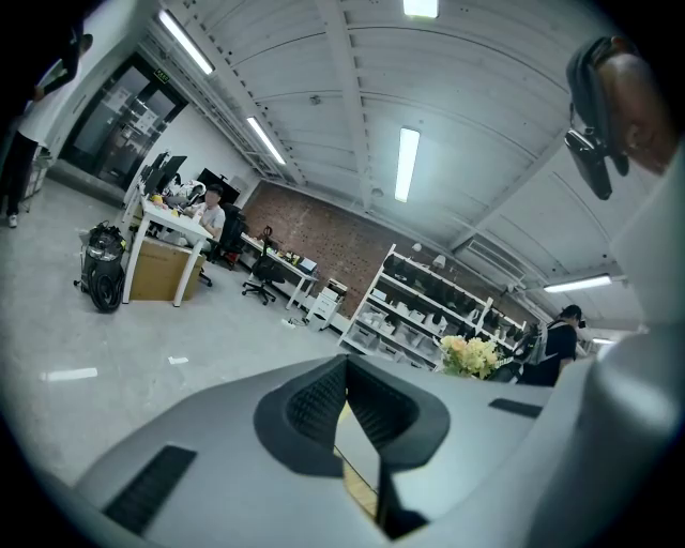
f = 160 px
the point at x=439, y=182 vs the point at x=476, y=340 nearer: The point at x=476, y=340.
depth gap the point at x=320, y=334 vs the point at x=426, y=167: 0.85 meters.
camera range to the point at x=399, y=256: 2.63 meters.
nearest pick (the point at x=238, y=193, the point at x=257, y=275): The point at x=257, y=275.
